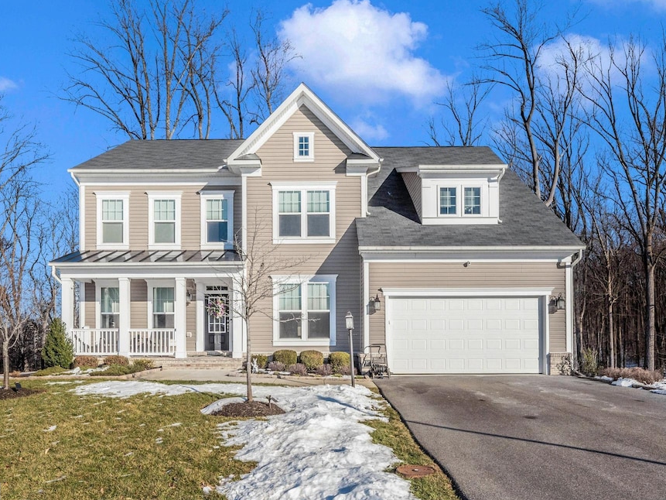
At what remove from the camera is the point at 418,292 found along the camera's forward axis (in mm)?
17177

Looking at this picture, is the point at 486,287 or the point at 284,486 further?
the point at 486,287

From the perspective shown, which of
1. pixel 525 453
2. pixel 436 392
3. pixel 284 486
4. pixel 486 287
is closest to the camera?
pixel 284 486

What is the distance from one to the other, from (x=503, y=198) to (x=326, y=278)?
6895 millimetres

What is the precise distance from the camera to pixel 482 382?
15074 millimetres

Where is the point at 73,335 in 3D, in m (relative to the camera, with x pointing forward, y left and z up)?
(17.71, 7.74, -2.55)

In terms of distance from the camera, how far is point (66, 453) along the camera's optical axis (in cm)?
831

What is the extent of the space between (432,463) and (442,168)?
12.3 metres

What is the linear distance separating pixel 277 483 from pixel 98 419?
15.8 feet

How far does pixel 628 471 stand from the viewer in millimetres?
7287

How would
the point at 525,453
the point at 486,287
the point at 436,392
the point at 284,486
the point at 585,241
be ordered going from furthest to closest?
the point at 585,241 → the point at 486,287 → the point at 436,392 → the point at 525,453 → the point at 284,486

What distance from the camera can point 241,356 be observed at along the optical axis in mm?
17870

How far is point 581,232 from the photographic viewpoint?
32.6 metres

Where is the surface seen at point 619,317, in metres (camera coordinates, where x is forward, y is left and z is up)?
(34.73, -16.19, -3.83)

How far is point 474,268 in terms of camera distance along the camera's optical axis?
56.8ft

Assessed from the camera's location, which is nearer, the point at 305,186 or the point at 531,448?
the point at 531,448

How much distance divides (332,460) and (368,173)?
1262 cm

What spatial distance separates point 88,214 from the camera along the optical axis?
19.3 meters

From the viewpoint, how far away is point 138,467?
301 inches

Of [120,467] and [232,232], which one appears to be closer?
[120,467]

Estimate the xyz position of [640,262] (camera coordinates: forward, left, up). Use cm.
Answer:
(3261, -1634, -67)

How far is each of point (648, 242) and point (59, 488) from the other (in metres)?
20.1

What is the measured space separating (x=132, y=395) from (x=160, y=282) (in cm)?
731
